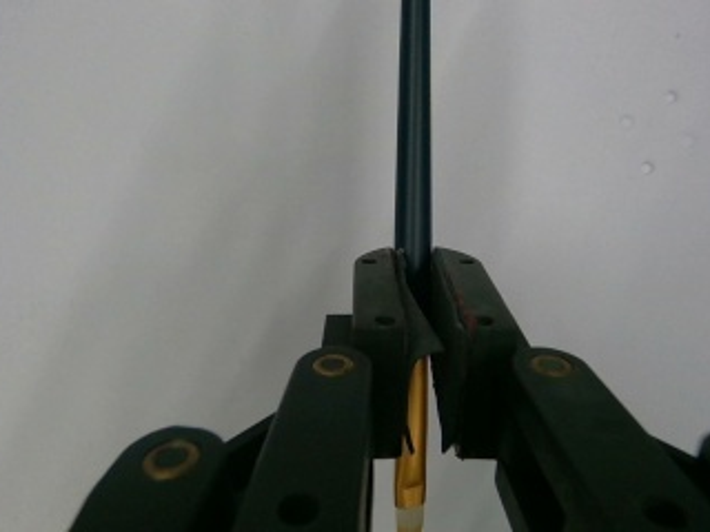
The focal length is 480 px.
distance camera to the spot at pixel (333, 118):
0.15 metres
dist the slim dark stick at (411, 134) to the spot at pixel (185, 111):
0.10 metres
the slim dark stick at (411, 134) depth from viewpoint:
0.09 metres
